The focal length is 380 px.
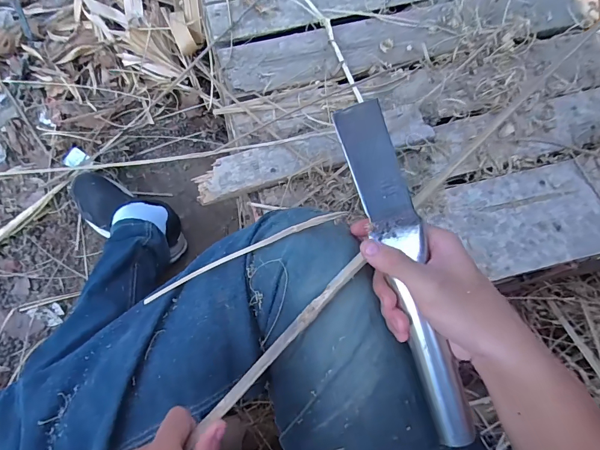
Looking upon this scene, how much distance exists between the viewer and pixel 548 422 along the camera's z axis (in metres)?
0.27

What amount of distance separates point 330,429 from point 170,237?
1.690 ft

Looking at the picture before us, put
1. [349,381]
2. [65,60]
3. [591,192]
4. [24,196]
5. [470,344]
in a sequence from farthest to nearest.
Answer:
[65,60] → [24,196] → [591,192] → [349,381] → [470,344]

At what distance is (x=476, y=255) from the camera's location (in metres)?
0.46

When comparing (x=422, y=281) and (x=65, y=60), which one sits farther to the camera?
(x=65, y=60)

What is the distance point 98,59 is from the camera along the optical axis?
0.90 meters

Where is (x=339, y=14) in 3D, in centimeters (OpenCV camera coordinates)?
(5.9, -31.8, 58.4)

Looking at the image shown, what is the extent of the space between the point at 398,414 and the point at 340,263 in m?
0.14

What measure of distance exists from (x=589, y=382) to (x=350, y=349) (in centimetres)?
50.8

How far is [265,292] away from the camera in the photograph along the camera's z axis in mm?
317

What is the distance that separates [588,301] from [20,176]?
107.9 cm

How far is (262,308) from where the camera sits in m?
0.32

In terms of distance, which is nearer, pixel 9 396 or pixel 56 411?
pixel 56 411

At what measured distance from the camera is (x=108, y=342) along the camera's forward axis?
1.245 ft

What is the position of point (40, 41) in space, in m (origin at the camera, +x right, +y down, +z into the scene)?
(-0.634, -0.448, 0.895)

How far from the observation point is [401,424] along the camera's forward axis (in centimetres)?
32.3

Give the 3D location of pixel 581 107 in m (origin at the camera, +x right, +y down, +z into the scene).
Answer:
(0.371, -0.155, 0.532)

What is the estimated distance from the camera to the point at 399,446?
32.4 cm

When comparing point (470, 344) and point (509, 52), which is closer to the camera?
point (470, 344)

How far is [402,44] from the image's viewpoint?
566 mm

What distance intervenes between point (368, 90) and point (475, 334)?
1.239 feet

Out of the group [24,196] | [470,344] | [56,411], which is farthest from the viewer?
[24,196]

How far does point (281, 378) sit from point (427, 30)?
1.710 ft
